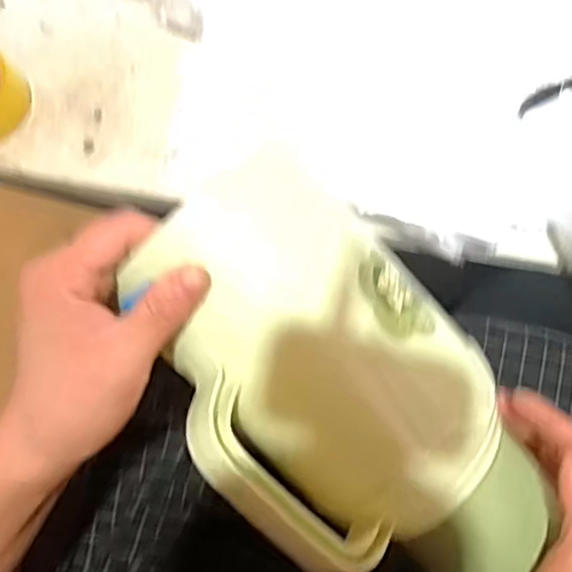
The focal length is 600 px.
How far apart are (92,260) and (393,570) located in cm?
31.7

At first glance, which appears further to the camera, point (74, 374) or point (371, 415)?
point (371, 415)

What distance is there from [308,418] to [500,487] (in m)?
0.122

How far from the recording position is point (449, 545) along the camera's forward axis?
34.1cm

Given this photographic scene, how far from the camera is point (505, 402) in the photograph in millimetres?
390

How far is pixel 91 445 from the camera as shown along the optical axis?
0.285m

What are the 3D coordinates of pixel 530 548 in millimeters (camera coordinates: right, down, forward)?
(134, 142, 336)

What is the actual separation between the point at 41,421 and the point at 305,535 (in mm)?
133

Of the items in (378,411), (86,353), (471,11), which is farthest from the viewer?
(471,11)

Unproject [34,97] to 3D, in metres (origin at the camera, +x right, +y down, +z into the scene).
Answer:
(-0.235, -0.180, 0.572)

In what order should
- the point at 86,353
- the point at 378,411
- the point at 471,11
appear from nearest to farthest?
1. the point at 86,353
2. the point at 378,411
3. the point at 471,11

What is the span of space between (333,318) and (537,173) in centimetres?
31.1

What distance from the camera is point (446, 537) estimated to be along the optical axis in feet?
1.118

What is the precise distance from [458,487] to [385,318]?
9.6cm

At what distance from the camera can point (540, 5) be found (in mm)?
538

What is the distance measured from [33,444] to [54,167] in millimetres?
344

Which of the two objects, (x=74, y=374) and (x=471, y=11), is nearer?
(x=74, y=374)

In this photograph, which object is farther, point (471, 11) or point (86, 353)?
point (471, 11)

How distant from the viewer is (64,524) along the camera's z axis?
1.570 ft

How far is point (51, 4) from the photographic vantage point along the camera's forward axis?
0.596 m

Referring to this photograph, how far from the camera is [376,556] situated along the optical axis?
1.006 feet

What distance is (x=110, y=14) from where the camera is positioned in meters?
0.585

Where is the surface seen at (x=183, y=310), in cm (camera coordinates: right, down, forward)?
(-4.5, 1.0, 27.8)
